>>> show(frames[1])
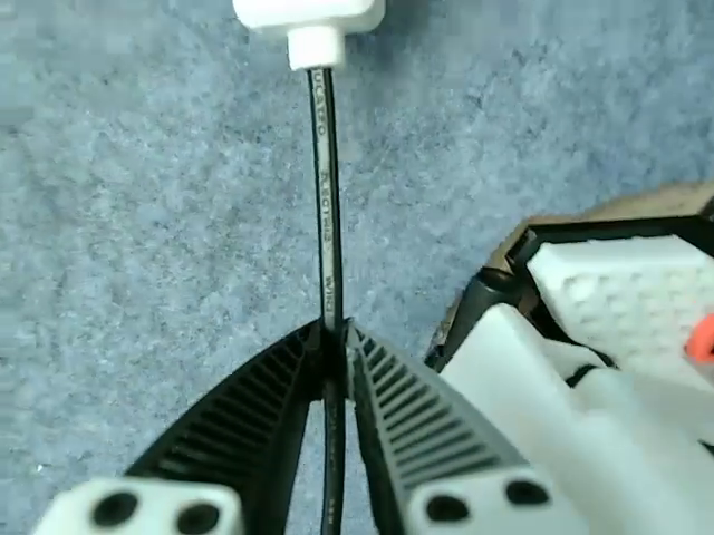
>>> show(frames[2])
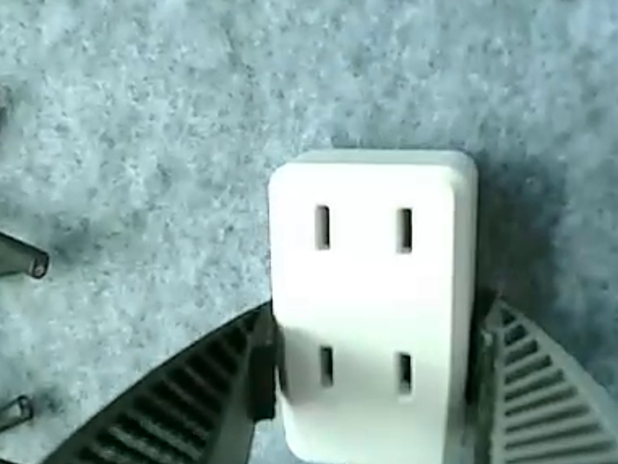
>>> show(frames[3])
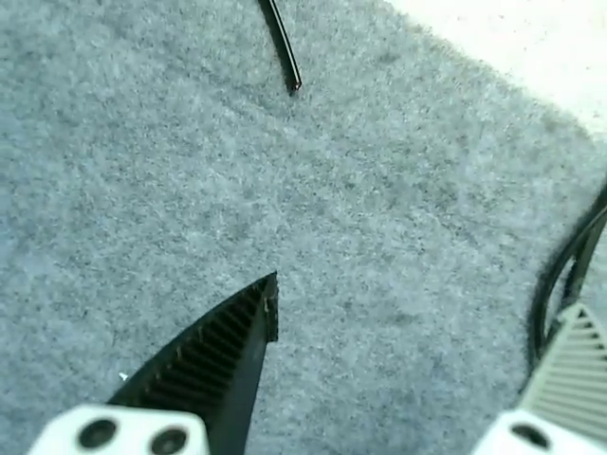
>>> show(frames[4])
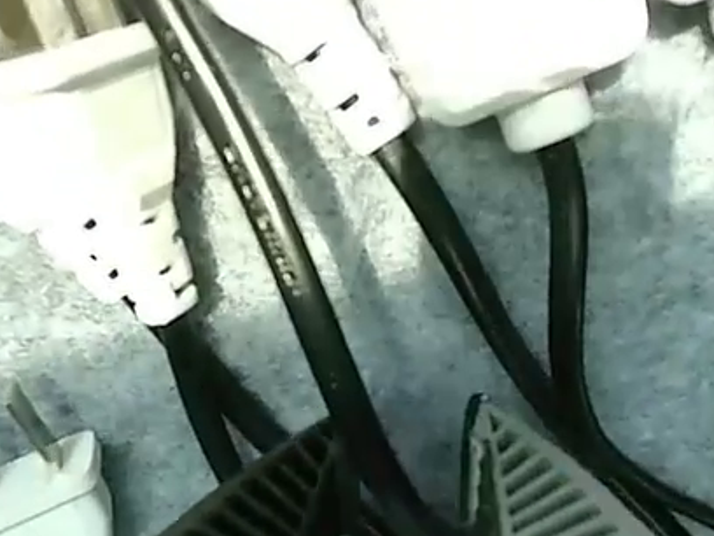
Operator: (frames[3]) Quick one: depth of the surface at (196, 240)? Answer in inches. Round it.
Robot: 6
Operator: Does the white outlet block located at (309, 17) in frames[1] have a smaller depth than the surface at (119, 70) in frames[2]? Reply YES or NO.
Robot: YES.
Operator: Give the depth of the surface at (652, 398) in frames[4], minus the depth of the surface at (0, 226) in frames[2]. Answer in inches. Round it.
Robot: -1
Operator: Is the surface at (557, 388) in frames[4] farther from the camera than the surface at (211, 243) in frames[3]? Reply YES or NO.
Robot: NO.
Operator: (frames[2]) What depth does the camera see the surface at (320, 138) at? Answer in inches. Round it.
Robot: 5
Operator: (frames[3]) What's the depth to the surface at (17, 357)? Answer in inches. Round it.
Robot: 6
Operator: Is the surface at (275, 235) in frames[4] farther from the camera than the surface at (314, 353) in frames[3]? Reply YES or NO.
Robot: NO.
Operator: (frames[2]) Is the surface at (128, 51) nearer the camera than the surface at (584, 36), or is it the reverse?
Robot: surface at (584, 36)
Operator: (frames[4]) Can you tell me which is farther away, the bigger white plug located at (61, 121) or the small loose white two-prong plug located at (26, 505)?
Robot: small loose white two-prong plug
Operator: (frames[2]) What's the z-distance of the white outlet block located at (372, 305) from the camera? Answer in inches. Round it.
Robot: 4
